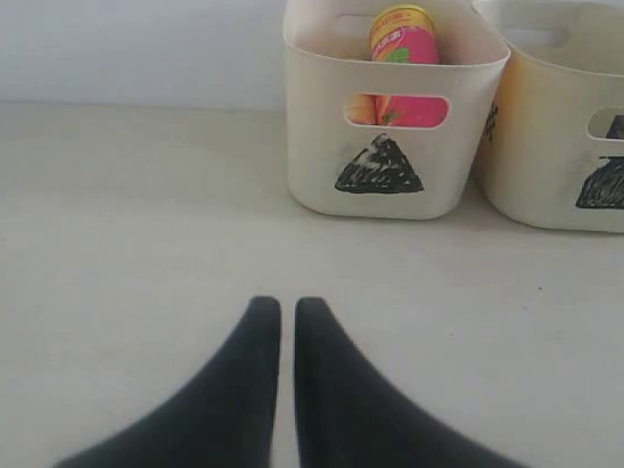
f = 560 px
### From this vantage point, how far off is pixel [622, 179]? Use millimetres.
About 446 mm from the camera.

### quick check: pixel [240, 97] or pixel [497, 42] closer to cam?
Closer: pixel [497, 42]

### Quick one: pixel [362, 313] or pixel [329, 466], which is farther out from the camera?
Pixel [362, 313] is the more distant one.

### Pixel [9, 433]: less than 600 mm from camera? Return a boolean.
true

